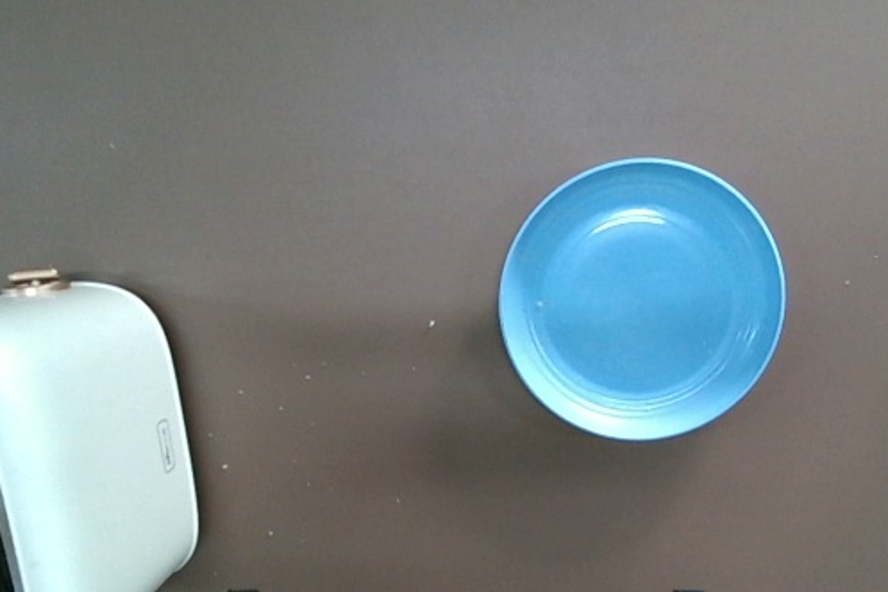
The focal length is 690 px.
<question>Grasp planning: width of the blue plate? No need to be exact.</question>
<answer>198 millimetres.</answer>
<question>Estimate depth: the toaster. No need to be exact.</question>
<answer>384 millimetres.</answer>
